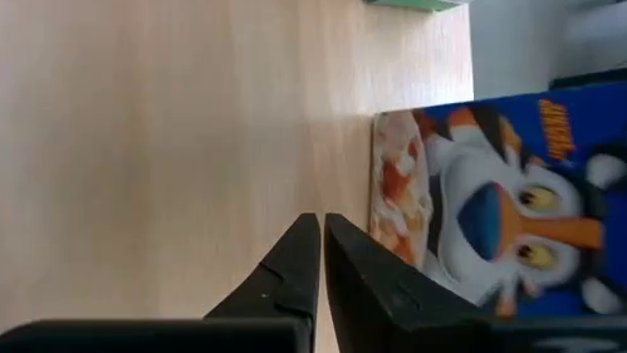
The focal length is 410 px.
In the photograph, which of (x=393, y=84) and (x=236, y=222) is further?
(x=393, y=84)

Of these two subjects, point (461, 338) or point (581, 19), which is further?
point (581, 19)

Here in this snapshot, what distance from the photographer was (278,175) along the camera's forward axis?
13.6cm

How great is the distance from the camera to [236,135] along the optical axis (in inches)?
4.98

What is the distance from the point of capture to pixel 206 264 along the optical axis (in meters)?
0.12

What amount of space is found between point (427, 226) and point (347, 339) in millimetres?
73

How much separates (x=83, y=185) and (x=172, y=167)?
0.077 feet

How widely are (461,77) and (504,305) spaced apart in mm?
106

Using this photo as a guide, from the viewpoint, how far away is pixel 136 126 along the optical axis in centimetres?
10.9

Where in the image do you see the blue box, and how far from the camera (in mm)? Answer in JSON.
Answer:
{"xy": [532, 205], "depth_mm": 119}

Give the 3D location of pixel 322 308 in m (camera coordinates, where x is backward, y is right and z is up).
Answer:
(-0.151, 0.003, -0.048)

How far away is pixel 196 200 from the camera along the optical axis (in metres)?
0.12

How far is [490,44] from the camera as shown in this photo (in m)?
1.89

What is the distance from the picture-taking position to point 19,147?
94 millimetres

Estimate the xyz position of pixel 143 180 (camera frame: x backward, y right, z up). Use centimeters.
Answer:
(-11.1, -4.7, -0.1)

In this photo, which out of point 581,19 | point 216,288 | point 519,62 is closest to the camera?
point 216,288

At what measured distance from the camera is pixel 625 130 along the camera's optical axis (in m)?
0.10
